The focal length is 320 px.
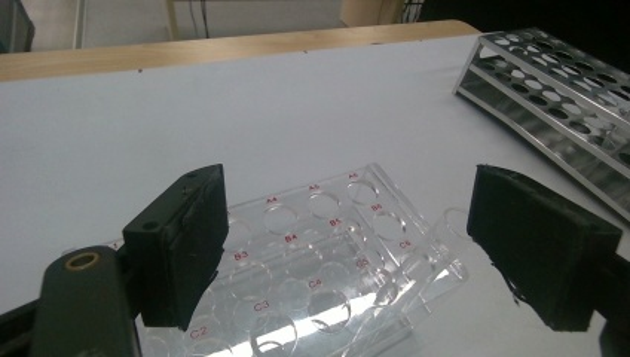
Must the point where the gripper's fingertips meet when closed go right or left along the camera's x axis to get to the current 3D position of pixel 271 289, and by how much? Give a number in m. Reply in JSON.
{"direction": "left", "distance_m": 0.028}

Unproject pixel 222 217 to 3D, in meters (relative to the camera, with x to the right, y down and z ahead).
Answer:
(-0.026, 0.011, 0.089)

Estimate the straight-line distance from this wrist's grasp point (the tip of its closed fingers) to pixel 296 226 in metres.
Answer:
0.052

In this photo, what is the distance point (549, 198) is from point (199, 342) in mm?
120

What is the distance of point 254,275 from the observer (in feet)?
0.446

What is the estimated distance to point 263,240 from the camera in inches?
5.83

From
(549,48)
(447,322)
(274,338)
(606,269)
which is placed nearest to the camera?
(606,269)

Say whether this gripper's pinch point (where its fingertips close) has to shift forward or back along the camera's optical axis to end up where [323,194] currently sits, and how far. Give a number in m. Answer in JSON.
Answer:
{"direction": "forward", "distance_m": 0.060}

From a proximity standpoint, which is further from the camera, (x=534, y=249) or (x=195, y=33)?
(x=195, y=33)

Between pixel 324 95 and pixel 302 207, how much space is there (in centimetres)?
22.4

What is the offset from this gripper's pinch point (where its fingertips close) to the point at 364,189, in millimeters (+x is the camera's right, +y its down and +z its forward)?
(17, 4, 65)

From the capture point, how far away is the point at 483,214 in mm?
92

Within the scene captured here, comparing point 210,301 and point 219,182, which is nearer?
point 219,182

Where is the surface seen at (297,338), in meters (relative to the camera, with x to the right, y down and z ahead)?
(-0.006, 0.060, 0.122)

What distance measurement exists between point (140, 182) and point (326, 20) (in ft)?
7.153

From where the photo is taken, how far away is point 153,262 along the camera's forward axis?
0.210ft

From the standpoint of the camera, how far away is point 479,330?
20.3 cm

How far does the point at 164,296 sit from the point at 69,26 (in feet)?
7.473

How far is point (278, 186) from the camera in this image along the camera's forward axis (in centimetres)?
26.2

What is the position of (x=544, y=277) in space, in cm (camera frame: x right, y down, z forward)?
(5.2, 2.2, 7.2)

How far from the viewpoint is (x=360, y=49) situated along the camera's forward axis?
44.8cm

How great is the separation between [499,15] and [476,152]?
0.969 m

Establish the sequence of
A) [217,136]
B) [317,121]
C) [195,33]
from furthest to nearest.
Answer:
[195,33] → [317,121] → [217,136]

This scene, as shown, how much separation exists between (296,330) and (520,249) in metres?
0.084

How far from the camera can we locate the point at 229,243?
14.5cm

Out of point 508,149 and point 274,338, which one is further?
point 508,149

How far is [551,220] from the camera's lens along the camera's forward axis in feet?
0.231
